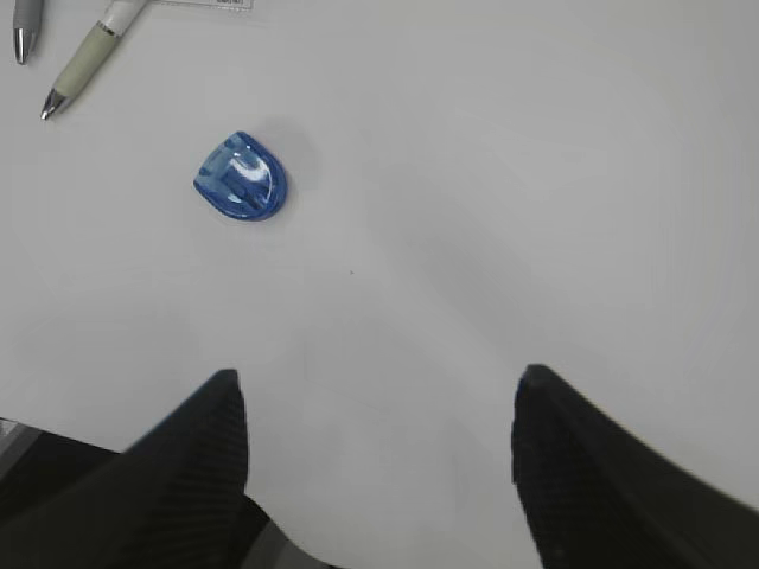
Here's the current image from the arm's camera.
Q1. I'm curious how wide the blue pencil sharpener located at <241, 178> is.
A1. 4.1 centimetres

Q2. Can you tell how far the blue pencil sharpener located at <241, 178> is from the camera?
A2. 27.7 centimetres

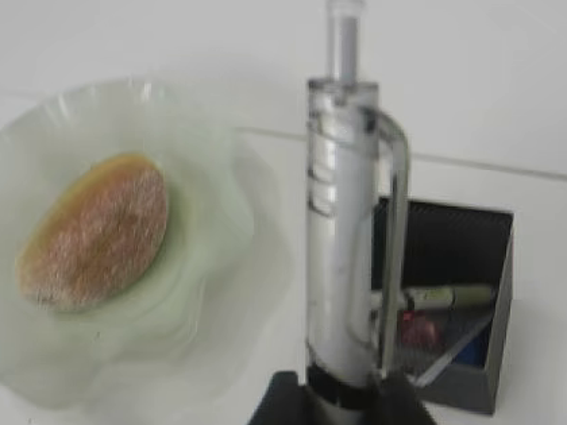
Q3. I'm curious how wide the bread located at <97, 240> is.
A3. 7.0 centimetres

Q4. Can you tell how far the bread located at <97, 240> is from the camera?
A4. 40.7 centimetres

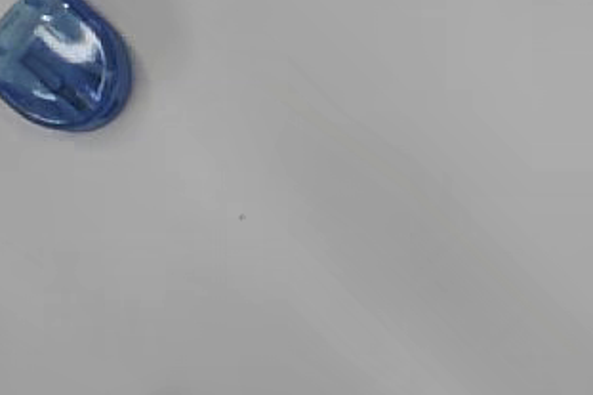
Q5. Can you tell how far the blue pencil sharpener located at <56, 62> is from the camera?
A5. 26.6 centimetres

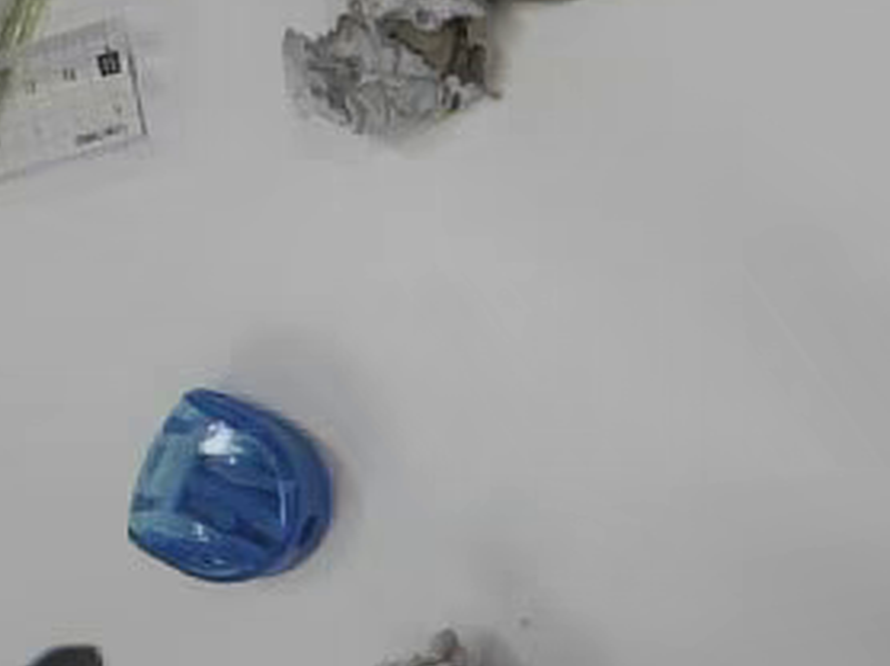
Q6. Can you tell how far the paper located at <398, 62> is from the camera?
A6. 33.4 centimetres

